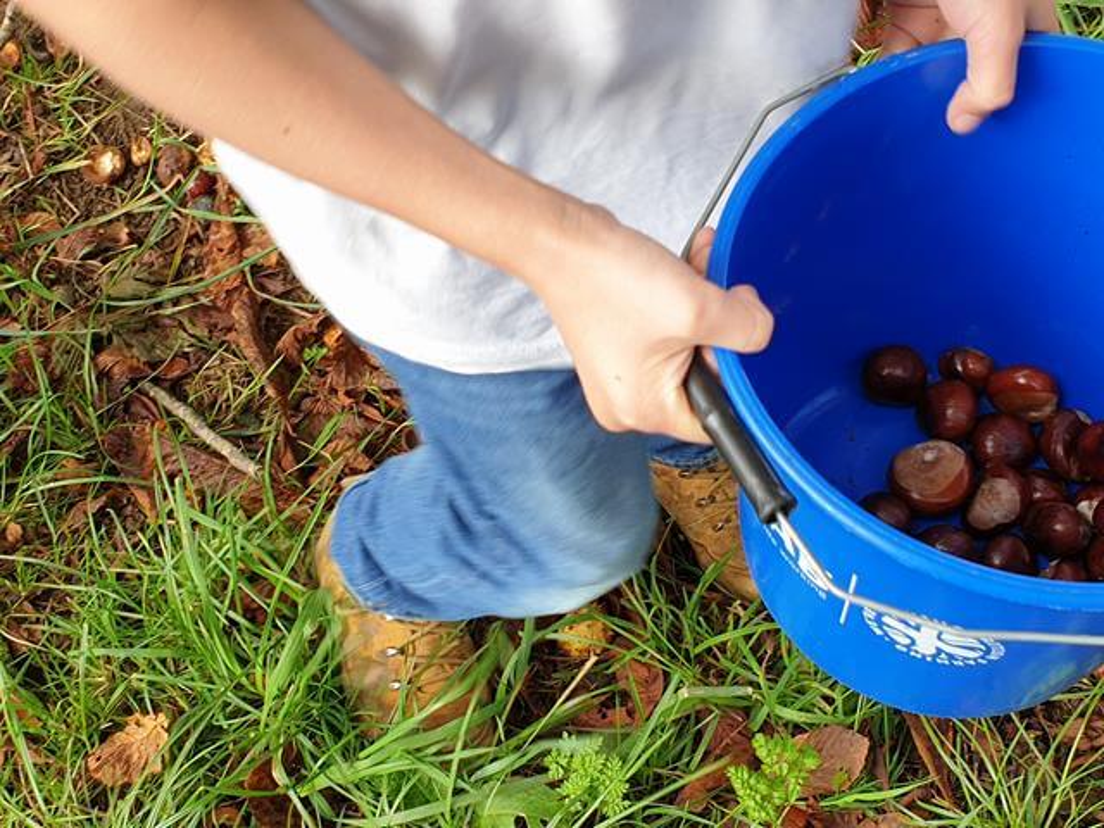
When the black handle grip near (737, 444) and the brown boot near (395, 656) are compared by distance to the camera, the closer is the black handle grip.
